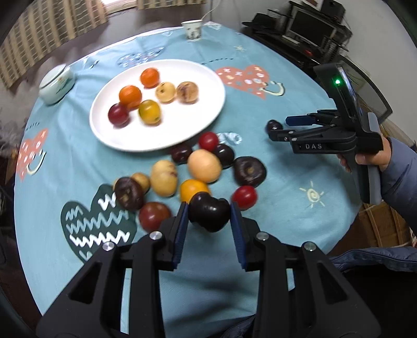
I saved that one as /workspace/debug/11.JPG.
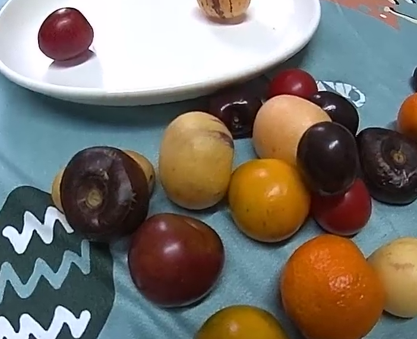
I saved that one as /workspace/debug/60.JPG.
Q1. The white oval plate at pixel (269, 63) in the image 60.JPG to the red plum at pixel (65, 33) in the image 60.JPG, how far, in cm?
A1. Around 13.3 centimeters

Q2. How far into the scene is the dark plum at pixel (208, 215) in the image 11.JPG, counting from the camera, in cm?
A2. Around 11.3 centimeters

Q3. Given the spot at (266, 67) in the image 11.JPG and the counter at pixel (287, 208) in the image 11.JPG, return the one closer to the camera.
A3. The counter at pixel (287, 208) in the image 11.JPG

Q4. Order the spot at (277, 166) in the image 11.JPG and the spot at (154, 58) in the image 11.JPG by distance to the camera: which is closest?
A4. The spot at (277, 166) in the image 11.JPG

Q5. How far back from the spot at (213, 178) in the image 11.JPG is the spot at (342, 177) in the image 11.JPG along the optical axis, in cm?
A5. Around 3.1 centimeters

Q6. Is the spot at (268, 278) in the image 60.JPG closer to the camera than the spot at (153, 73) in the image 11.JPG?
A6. Yes

